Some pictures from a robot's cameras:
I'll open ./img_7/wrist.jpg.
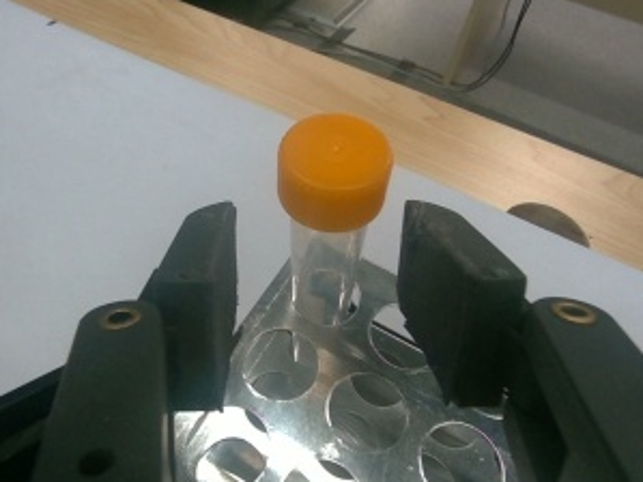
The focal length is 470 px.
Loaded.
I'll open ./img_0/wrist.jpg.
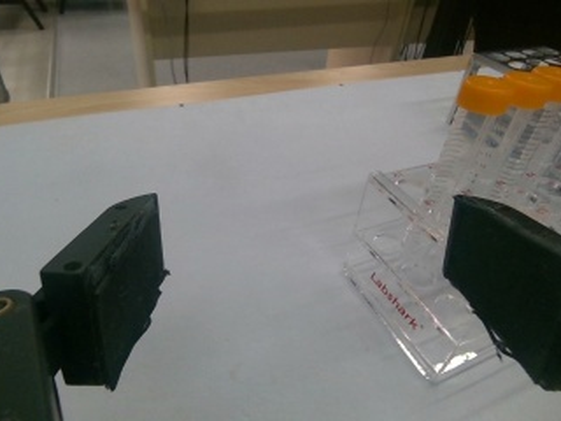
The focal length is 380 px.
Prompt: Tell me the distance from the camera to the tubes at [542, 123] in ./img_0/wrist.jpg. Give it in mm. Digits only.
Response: 194

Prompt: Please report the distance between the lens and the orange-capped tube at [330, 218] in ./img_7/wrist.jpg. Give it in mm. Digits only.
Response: 85

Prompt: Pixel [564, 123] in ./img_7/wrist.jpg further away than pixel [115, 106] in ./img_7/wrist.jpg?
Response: Yes

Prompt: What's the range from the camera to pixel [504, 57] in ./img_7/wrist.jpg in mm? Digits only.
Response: 1420

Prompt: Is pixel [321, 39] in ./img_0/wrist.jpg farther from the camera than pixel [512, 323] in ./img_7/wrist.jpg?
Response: Yes

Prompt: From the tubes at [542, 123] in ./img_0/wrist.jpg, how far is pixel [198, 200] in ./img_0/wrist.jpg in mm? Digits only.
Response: 212

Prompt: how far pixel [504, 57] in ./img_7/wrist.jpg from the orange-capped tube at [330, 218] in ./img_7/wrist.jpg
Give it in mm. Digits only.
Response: 1535

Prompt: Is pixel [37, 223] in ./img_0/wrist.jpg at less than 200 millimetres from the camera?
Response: No

